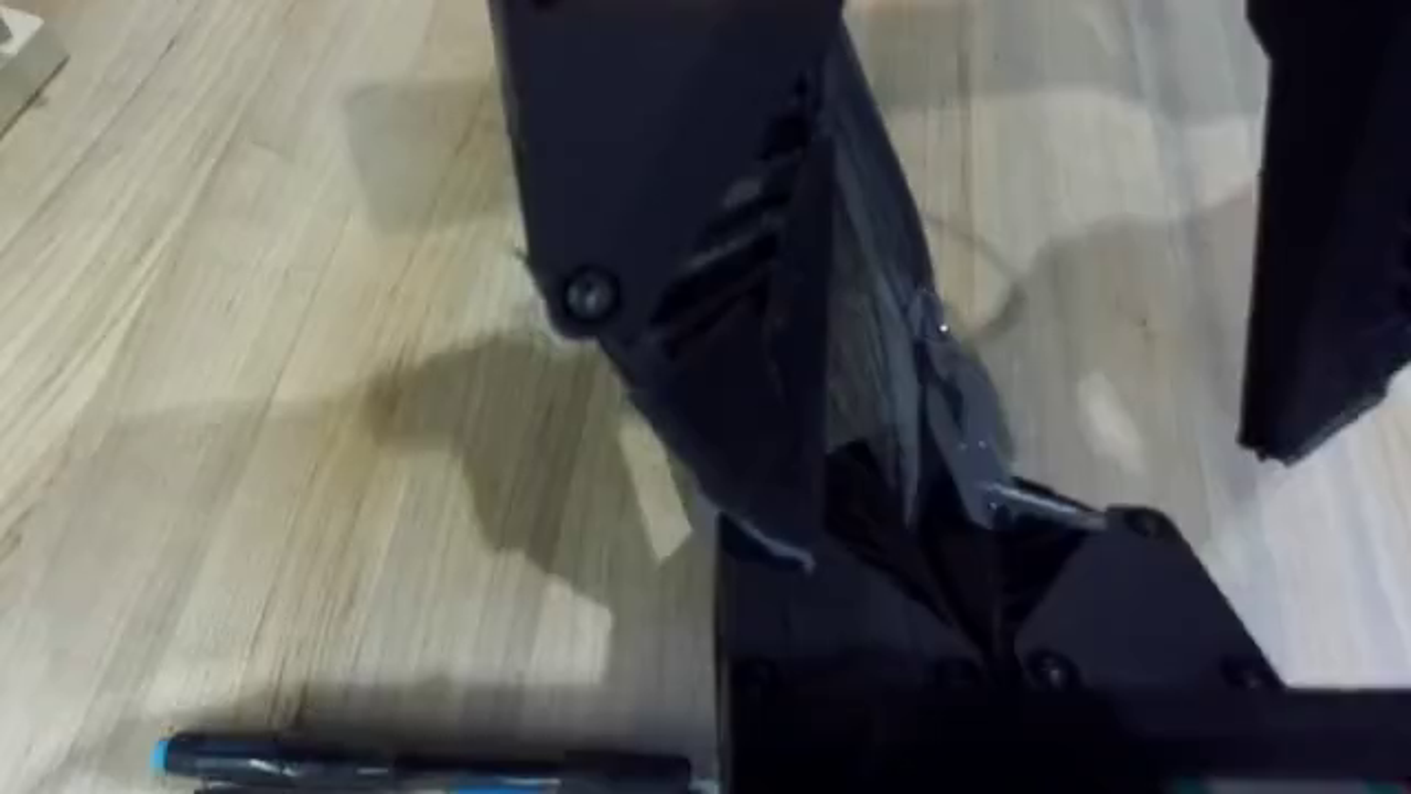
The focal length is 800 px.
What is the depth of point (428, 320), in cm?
26.0
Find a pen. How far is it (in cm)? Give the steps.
Pixel: (419, 759)
Endpoints: (153, 763), (691, 763)
Size in the image = 691 - 153 = 538 px
True size ~ 12.8 cm
Depth = focal length * true size / size in the image = 800 * 12.8 / 538 = 19.0 cm
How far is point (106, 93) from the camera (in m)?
0.270
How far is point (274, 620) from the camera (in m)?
0.214
